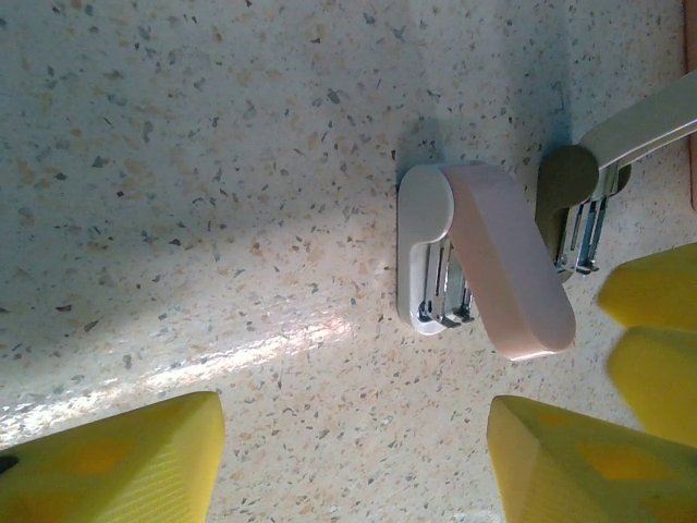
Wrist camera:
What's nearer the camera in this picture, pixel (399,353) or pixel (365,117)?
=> pixel (365,117)
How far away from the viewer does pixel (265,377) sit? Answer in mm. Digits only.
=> 141
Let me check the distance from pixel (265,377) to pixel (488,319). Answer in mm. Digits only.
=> 74
